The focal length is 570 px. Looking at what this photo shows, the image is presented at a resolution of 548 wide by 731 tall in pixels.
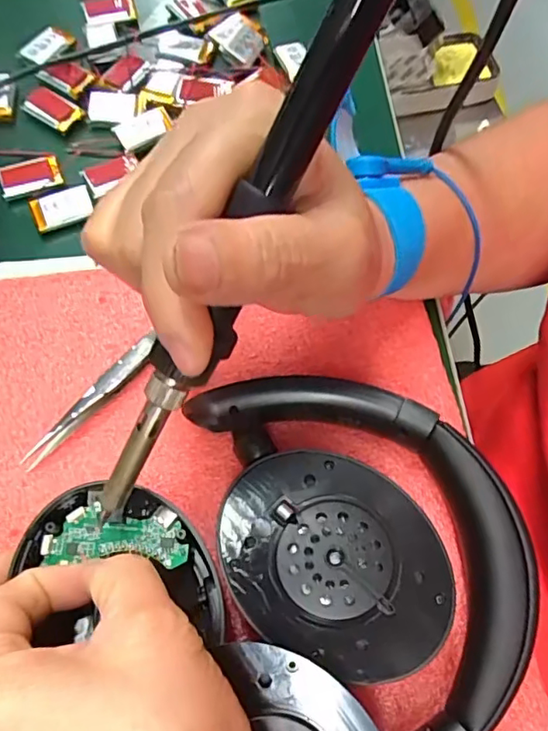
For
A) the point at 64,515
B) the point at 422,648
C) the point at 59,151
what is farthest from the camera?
the point at 59,151

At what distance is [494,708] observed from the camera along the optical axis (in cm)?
17.0

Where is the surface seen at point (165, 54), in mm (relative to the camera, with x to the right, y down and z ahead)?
(-63, -176, 366)

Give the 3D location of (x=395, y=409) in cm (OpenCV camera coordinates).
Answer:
(4.9, 2.0, 22.5)

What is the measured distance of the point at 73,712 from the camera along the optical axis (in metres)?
0.124

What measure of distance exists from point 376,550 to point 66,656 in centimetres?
10.6

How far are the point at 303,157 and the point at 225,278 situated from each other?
1.62 inches

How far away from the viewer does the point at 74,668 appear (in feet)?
0.441

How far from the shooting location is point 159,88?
1.158 ft

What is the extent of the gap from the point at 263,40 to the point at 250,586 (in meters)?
0.326

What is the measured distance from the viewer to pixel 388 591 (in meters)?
0.187

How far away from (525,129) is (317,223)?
7.62 inches

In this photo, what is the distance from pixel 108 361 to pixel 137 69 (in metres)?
0.194

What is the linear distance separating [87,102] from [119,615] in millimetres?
297

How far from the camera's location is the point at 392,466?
24.0 cm

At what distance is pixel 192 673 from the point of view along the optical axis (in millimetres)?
138

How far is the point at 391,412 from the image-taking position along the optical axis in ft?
0.739

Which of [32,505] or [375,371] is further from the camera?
[375,371]

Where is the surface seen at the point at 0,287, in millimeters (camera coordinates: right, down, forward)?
(-130, -34, 280)

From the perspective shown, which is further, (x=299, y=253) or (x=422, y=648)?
(x=422, y=648)

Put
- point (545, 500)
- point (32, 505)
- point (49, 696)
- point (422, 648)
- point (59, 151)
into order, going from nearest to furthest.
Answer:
point (49, 696) → point (422, 648) → point (32, 505) → point (545, 500) → point (59, 151)

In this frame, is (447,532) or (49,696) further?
(447,532)

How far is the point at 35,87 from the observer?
0.352 meters
